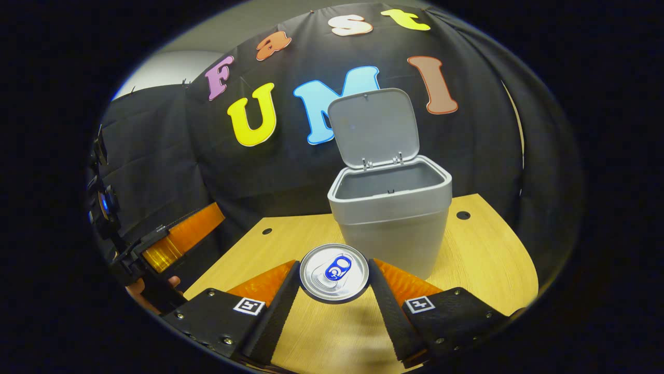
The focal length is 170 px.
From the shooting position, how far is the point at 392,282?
0.098m

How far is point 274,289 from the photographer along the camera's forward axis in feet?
0.298

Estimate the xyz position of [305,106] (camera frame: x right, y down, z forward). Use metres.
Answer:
(-0.108, -0.382, 0.555)

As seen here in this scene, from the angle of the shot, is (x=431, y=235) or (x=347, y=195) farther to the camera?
(x=347, y=195)

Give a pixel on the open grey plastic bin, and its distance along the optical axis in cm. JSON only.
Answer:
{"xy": [389, 218], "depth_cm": 22.1}

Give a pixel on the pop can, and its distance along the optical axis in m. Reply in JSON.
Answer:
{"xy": [334, 271], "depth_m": 0.126}

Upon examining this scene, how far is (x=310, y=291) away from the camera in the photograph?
0.372 feet

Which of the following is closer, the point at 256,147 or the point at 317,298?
the point at 317,298

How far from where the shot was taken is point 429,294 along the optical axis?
0.073 meters

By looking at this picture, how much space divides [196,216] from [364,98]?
3.951ft

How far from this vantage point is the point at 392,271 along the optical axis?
11.4 cm

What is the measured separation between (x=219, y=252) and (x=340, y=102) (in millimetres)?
1280

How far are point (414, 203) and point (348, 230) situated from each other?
11.4 cm

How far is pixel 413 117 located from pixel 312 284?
15.41 inches

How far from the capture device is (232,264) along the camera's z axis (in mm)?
482

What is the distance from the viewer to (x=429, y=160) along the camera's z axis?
1.002 feet

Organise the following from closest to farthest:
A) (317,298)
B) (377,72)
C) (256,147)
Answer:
(317,298) < (377,72) < (256,147)

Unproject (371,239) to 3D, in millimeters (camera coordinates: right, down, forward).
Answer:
(61, 86, 253)

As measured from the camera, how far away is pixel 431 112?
46.6cm
